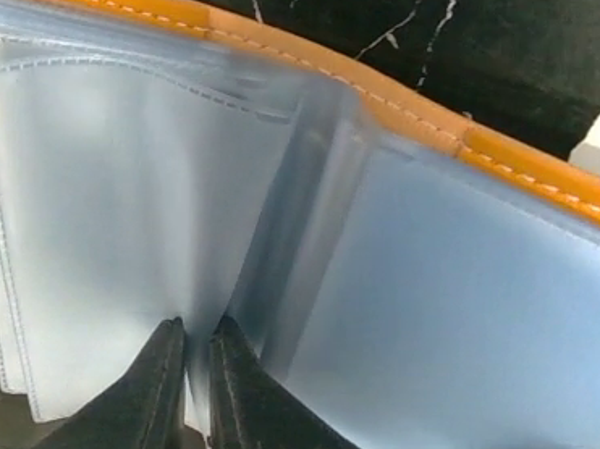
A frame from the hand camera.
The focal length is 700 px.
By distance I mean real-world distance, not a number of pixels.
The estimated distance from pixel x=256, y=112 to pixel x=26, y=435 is 15.5 cm.
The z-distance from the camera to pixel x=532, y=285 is 11.3 cm.
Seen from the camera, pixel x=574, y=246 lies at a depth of 10.8 cm.
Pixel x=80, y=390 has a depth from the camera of 16.0 cm.
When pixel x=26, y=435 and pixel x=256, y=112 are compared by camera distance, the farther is pixel x=26, y=435.
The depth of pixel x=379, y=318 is 12.5 cm.
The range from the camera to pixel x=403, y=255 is 11.7 cm.
